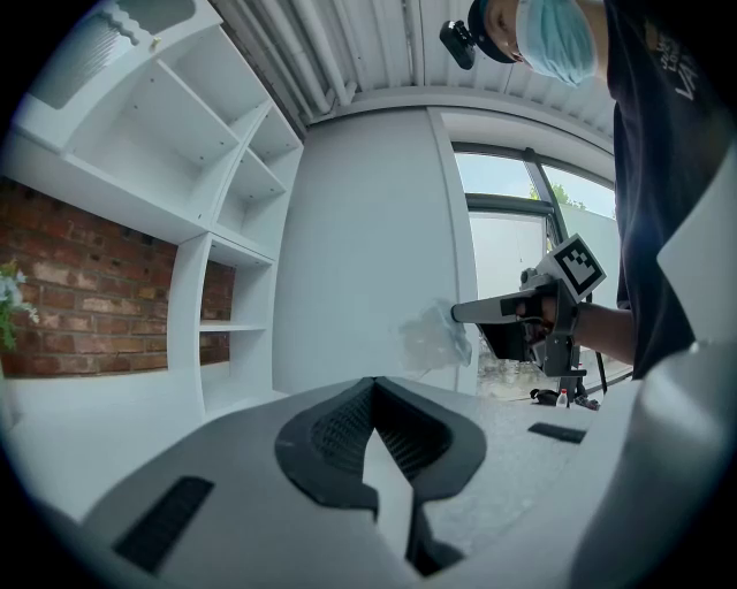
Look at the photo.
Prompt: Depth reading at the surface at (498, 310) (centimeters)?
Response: 17.3

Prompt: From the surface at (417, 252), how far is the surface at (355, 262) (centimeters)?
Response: 33.8

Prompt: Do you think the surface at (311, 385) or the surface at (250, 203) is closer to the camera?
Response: surface at (250, 203)

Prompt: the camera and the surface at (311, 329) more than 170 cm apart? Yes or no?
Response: no

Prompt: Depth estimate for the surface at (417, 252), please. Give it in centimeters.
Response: 88.1

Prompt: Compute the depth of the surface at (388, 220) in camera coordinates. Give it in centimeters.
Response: 93.8

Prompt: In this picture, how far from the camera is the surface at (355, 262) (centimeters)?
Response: 93.9

